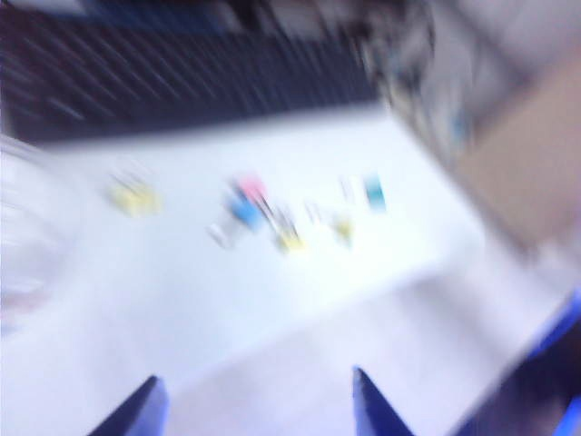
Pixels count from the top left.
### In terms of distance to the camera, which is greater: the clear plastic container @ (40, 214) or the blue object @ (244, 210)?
The blue object.

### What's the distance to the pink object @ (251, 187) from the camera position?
About 36.9 cm.

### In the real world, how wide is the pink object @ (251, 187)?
About 2.5 cm.

